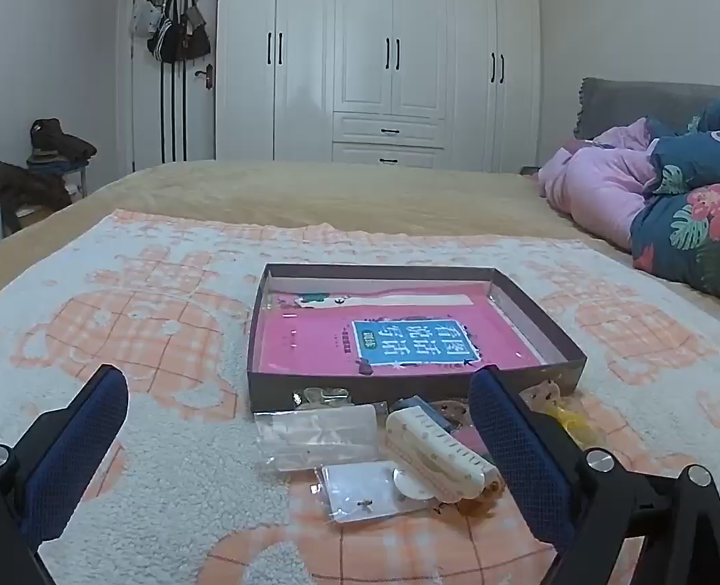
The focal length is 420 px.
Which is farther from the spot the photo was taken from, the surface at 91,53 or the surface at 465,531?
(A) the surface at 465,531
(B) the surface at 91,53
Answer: (B)
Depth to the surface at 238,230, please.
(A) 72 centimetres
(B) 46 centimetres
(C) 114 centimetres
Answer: (A)
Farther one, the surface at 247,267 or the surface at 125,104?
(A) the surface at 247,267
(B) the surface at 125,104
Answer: (B)
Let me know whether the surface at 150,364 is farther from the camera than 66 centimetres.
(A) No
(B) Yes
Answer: (A)
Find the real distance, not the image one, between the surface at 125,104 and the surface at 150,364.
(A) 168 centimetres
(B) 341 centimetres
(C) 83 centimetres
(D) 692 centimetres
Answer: (B)
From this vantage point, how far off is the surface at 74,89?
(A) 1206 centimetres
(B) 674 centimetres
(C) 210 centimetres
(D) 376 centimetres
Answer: (C)
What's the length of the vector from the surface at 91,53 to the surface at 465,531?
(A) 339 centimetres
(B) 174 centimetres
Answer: (A)
